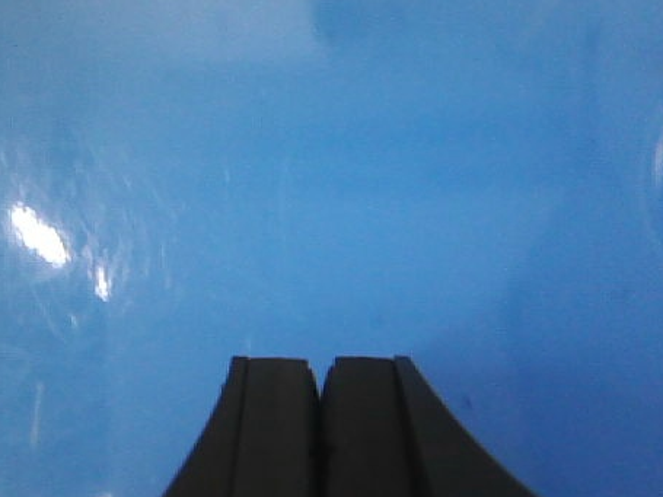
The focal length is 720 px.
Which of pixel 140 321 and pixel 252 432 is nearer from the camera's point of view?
pixel 252 432

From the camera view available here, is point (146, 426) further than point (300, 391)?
Yes

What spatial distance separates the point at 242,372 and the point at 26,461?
14.0 centimetres

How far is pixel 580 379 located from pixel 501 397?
24mm

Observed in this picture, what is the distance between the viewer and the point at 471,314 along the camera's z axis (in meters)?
0.215

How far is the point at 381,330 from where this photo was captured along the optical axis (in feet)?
0.691

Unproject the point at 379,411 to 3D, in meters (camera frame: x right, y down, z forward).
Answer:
(0.006, 0.021, 0.093)

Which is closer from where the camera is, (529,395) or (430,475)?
(430,475)

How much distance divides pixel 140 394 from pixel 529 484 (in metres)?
0.114

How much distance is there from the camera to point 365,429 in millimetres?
90

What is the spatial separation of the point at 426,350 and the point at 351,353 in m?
0.023

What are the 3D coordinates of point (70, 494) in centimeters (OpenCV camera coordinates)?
(-7.4, 7.0, 20.9)

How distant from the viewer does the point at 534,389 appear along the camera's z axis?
21.5 cm

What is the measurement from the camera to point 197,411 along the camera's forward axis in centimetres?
21.1

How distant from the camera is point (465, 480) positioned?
0.079 meters

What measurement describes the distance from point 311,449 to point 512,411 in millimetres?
141

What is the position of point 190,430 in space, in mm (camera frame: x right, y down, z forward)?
(-41, 53, 212)

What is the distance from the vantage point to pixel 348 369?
101mm

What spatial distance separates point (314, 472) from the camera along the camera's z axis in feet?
0.268

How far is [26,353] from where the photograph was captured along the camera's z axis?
20.9cm
